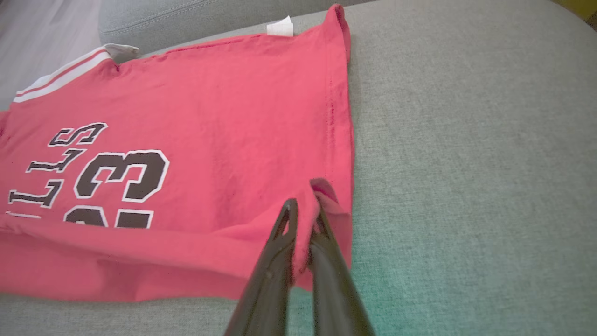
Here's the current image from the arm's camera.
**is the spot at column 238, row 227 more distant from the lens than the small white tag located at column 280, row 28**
no

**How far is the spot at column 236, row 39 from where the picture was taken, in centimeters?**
22.6 cm

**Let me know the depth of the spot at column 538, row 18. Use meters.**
0.202 m

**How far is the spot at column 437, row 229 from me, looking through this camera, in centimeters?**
13.4 cm

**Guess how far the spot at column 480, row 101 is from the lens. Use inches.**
6.4 in

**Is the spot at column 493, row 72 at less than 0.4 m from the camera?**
yes

